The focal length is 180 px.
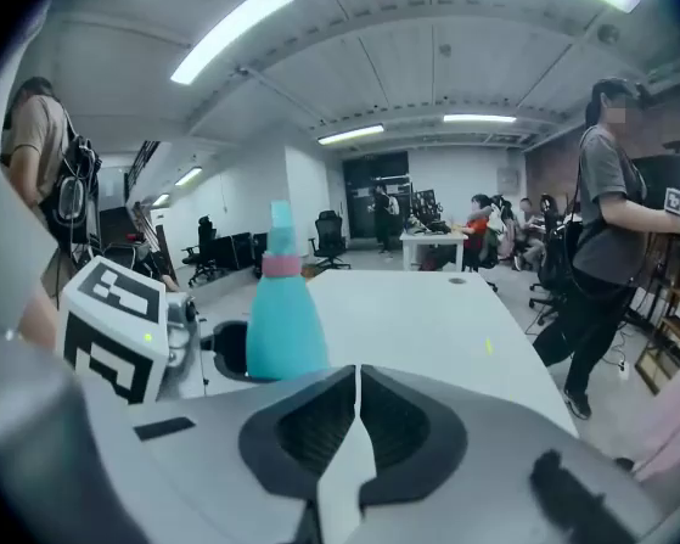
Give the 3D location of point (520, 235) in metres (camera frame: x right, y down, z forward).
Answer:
(3.014, -0.652, 2.243)

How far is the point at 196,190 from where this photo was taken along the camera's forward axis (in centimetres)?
390.8

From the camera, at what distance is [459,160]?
3733mm

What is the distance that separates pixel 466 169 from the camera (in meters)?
3.729

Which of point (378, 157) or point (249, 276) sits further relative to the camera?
point (378, 157)

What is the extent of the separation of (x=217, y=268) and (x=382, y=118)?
440.6 cm

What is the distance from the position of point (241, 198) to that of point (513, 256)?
211.92 inches

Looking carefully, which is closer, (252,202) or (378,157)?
(252,202)

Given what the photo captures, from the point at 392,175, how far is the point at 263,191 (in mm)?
3418

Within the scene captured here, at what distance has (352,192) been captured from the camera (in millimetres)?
5264

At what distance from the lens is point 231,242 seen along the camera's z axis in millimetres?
3374

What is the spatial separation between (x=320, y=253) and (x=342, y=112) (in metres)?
2.617

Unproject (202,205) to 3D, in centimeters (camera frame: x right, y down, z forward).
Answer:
(-347.3, -167.9, 397.6)

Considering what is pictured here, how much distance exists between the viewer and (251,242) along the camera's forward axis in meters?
3.745

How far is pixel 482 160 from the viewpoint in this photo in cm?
346.7

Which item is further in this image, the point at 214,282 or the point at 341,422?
the point at 214,282

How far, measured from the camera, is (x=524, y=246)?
2.276 metres

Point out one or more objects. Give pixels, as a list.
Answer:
- bottle (284, 318)
